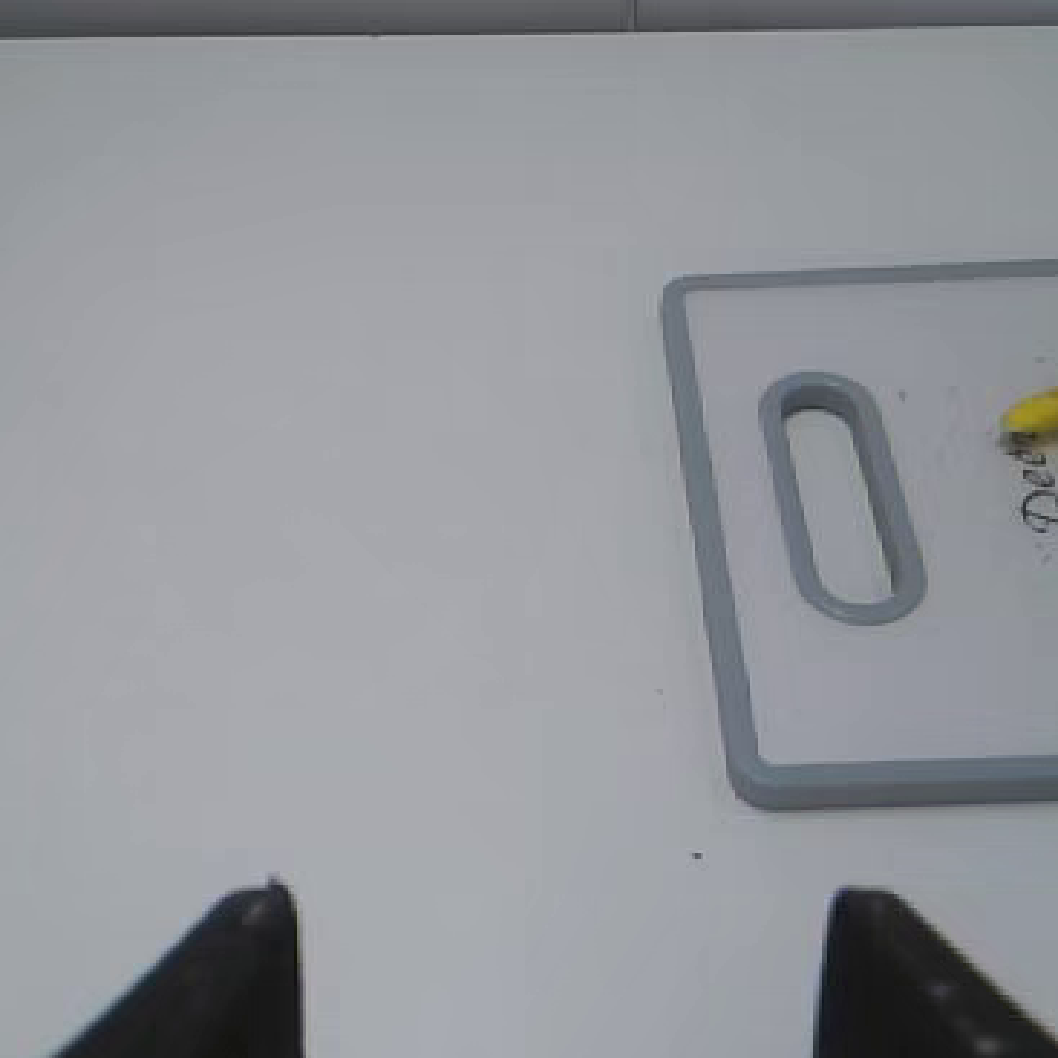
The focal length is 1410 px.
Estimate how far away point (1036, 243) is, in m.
0.545
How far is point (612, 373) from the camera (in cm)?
50.3
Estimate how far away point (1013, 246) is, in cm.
54.4
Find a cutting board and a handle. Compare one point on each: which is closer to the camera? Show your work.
Cutting board: at (958, 618), depth ≈ 42.4 cm
Handle: at (834, 396), depth ≈ 48.6 cm
Compare the depths: 42.4 < 48.6
Closer to the camera: cutting board
